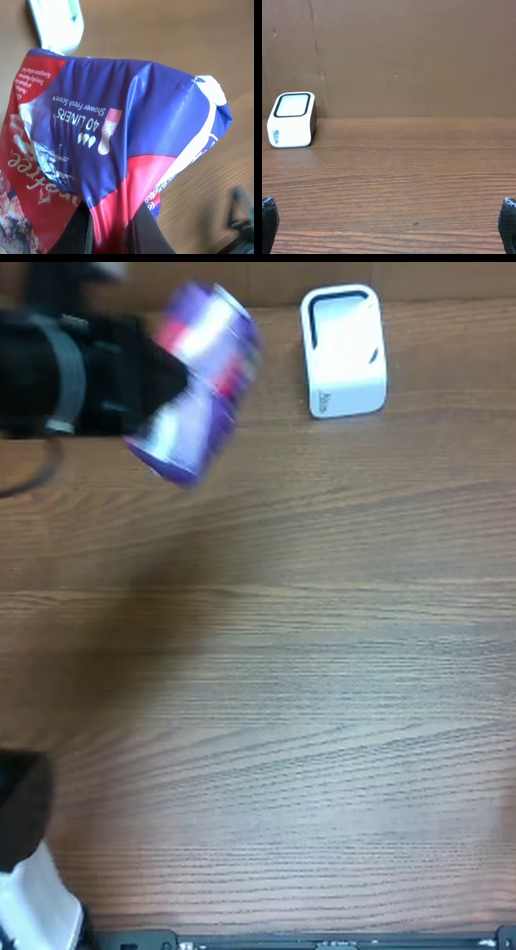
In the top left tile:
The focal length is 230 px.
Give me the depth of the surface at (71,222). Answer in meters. 0.070 meters.
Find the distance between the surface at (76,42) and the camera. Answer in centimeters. 47.0 centimeters.
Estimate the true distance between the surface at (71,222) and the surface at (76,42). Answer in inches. 18.1 inches.
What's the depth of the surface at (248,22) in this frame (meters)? 0.865 meters.
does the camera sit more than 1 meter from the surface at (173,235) No.
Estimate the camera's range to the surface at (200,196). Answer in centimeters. 63.0 centimeters.
